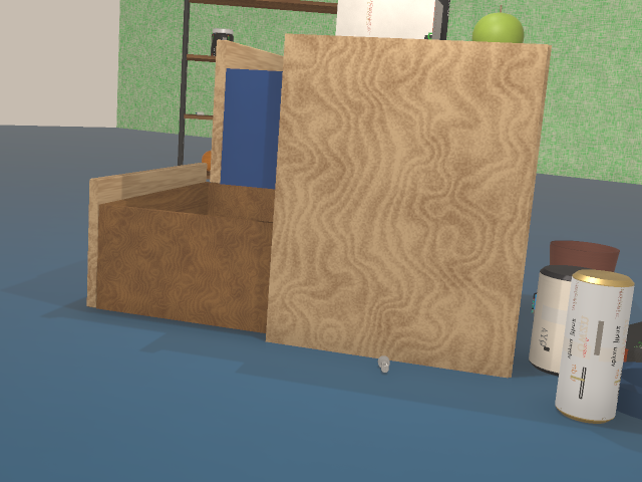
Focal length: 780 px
Which of these two is further from the camera: the can located at [594, 345], the box located at [389, 18]?
box
Which one is closer to the lens, point [422, 311] or point [271, 209], in this image?
point [422, 311]
Depth reading at point [622, 284], in centimetres? Number only.
69.8
Distance of the box located at [389, 18] relative to the can located at [594, 345], in centimetres? Number only.
45.4
